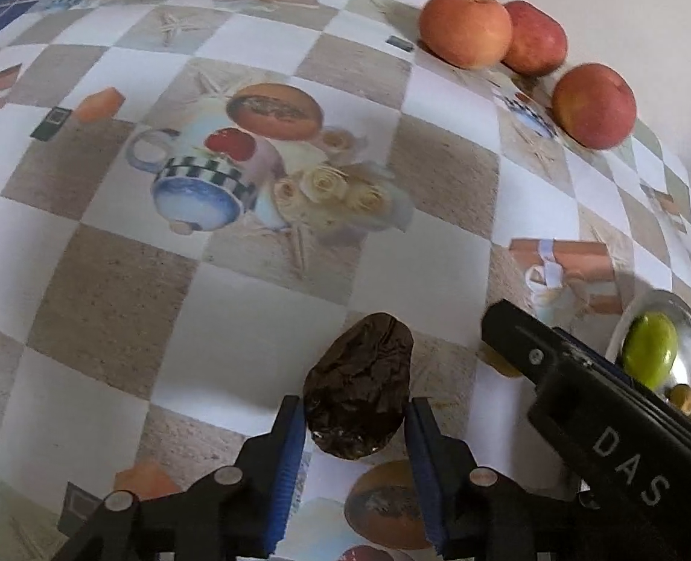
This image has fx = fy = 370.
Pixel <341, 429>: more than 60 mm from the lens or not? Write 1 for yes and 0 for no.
1
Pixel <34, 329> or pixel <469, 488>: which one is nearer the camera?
pixel <469, 488>
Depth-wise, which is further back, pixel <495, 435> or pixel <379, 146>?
pixel <379, 146>
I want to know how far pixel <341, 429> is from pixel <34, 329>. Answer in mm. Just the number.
135
